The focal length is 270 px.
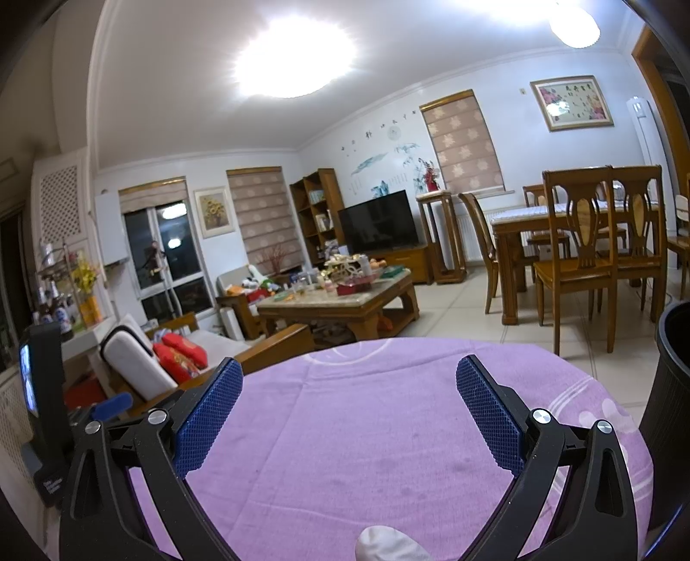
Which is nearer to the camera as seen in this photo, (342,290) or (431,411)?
(431,411)

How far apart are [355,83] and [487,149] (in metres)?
1.843

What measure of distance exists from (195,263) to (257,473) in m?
3.723

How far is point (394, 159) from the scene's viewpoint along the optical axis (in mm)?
3507

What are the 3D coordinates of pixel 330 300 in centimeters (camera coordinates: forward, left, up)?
(197.4, 12.8, -8.9)

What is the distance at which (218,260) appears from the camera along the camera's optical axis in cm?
350.4

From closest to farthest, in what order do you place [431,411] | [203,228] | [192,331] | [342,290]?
[431,411] < [342,290] < [192,331] < [203,228]

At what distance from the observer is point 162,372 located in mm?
856

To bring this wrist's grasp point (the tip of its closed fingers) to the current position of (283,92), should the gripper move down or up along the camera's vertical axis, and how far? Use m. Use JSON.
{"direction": "up", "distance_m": 2.206}

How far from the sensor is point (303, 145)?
172.45 inches

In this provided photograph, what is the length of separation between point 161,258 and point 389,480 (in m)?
3.625

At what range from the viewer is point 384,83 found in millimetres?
2710

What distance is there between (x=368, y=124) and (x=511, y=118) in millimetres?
2113

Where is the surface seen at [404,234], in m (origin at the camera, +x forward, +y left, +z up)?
(3.409, -0.750, 0.702)

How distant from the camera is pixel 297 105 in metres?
2.926

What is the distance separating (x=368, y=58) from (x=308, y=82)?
725mm

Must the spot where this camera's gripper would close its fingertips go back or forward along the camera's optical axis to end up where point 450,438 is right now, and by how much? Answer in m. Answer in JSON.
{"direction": "forward", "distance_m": 0.068}

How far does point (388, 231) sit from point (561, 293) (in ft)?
8.830

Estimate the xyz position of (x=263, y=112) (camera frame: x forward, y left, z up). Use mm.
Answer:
(2817, 1099, 2292)

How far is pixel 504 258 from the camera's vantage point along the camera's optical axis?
5.176ft

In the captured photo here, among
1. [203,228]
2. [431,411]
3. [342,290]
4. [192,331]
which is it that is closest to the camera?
[431,411]

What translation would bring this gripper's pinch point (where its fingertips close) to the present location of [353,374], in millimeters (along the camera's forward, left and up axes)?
(226, -8, -82)

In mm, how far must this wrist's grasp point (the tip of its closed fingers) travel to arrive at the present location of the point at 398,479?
132

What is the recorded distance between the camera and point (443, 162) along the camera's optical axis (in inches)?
122.46

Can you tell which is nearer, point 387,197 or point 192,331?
point 192,331

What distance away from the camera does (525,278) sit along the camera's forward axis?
6.972 ft

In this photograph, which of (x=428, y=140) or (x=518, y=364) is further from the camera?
(x=428, y=140)
